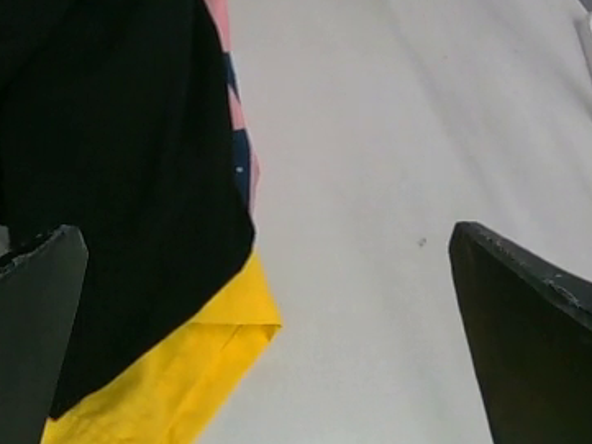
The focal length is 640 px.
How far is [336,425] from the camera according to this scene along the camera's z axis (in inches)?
19.30

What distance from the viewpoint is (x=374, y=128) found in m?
0.650

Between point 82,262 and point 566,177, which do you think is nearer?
point 82,262

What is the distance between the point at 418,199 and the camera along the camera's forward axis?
622 millimetres

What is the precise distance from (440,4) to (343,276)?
426mm

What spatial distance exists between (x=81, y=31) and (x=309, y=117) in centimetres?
30.5

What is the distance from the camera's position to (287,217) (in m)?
0.565

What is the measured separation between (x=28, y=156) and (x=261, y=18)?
0.398 metres

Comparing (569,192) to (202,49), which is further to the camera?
(569,192)

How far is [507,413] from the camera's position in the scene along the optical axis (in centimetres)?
12.0

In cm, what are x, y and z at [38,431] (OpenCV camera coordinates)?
(-4.9, 4.0, 12.2)

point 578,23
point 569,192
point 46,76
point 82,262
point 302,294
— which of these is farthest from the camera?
point 578,23

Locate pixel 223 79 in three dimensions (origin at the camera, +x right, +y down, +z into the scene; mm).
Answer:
(-48, -95, 414)

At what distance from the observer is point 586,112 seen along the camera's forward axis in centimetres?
76.9

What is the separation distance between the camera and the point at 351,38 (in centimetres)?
70.8

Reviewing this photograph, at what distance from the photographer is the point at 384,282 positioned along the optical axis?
56.4 centimetres

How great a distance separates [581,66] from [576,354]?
822 mm

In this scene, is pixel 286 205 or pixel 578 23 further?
pixel 578 23

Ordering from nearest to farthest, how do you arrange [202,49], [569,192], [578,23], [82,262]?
[82,262], [202,49], [569,192], [578,23]

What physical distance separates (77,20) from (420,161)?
1.271 ft

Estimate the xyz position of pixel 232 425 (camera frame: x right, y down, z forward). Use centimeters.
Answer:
(-4.6, 14.4, 46.6)

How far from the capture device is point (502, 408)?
4.78 inches

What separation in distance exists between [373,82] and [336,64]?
0.044m
